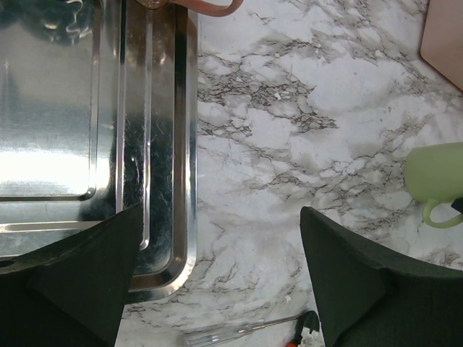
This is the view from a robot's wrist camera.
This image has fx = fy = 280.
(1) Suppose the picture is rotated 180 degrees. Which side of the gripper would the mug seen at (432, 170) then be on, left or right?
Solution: left
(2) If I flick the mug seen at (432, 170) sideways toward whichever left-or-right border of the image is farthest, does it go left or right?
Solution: left
